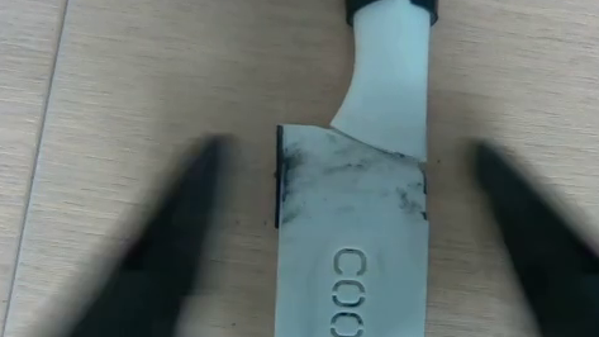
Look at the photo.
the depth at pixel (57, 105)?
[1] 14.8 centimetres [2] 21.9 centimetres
1
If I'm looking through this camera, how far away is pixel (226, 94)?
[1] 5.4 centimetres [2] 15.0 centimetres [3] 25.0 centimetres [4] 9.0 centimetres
2
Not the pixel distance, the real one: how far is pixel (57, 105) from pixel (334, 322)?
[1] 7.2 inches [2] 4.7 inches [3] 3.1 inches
2
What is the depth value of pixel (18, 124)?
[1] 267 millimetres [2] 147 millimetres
2
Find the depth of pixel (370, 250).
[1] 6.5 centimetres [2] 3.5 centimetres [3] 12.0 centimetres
3
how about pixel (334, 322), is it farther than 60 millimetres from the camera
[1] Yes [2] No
1
